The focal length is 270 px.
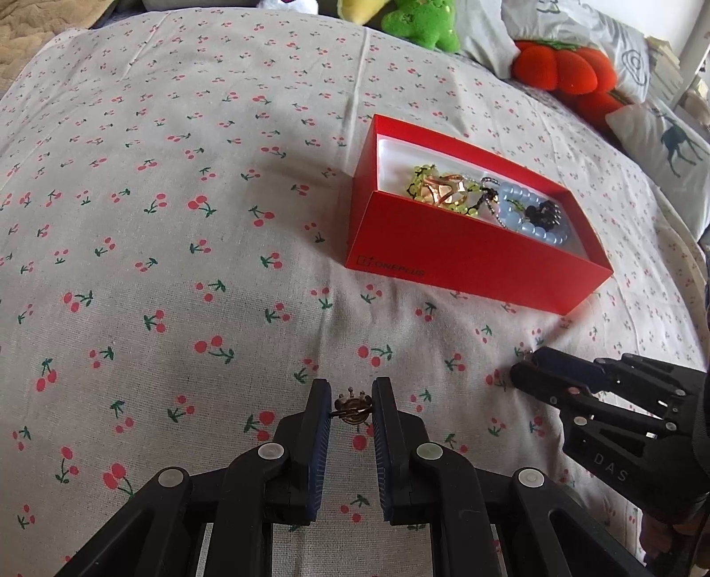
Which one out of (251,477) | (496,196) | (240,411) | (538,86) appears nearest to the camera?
(251,477)

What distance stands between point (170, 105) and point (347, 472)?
1.044 feet

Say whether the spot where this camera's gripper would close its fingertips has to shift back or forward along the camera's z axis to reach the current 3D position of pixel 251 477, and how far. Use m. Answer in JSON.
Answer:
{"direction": "back", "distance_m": 0.064}

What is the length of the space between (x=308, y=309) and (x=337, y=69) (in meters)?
0.322

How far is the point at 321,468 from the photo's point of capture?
0.255ft

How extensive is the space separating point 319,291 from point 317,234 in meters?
0.041

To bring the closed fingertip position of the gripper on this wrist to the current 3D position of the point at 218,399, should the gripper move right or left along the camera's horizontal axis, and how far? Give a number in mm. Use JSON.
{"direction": "left", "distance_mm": 59}

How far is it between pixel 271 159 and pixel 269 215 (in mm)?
57

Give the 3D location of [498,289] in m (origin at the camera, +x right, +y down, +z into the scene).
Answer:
(0.092, -0.006, 0.199)

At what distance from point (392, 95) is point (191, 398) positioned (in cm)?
36.8

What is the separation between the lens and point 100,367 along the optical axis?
116 mm

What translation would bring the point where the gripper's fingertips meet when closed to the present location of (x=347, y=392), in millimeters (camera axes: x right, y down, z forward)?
(-4, 8, 17)

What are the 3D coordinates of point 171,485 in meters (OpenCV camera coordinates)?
(-0.044, 0.045, 0.060)

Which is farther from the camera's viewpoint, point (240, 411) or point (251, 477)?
point (240, 411)

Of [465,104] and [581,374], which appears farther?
[465,104]

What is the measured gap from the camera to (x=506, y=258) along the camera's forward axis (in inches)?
6.95

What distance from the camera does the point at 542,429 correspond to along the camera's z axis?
0.163m

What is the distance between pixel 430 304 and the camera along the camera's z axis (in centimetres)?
19.0

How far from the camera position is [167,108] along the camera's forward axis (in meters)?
0.224

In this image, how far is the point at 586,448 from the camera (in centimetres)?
10.7

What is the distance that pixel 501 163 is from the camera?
0.220 meters

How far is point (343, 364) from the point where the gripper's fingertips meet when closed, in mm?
26

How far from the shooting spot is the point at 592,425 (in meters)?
0.113

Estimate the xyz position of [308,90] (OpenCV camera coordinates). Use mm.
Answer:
(-49, -214, 286)

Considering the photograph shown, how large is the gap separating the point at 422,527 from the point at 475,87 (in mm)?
498

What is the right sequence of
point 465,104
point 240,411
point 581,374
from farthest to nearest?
point 465,104, point 581,374, point 240,411

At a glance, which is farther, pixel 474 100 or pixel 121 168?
pixel 474 100
